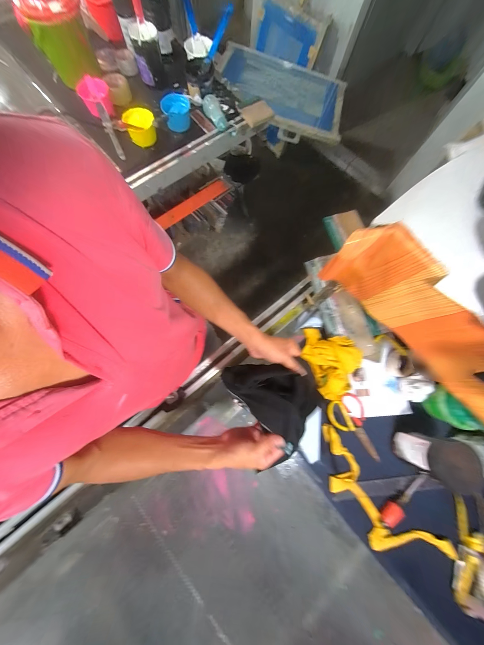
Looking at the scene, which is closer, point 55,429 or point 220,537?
point 55,429

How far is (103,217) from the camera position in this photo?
203 mm

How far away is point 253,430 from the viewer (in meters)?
0.457

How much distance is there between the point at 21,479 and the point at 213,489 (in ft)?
1.646

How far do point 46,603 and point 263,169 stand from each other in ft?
7.649

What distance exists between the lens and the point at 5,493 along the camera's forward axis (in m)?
0.203

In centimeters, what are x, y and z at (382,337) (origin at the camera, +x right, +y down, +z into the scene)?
(43.8, 4.6, 65.9)

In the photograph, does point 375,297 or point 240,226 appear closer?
point 375,297

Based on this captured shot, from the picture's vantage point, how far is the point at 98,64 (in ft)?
2.550

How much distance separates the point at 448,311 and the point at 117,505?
858 mm

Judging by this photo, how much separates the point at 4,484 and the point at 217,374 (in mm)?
476

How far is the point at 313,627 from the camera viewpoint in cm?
50.6

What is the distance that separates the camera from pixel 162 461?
392 mm

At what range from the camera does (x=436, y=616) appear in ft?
1.691

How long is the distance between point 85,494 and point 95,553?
0.458 ft

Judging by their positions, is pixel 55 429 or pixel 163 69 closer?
pixel 55 429

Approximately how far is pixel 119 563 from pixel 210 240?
1.650 metres

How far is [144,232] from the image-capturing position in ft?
0.868

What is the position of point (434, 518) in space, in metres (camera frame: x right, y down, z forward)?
(0.548, 0.559, 0.600)

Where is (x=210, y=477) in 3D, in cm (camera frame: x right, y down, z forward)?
(-8.7, 43.8, 59.4)

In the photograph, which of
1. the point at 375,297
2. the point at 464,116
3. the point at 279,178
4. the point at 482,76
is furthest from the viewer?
the point at 279,178

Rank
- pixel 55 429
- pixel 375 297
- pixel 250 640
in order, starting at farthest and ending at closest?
pixel 250 640 → pixel 375 297 → pixel 55 429

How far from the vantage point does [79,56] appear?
0.720 metres
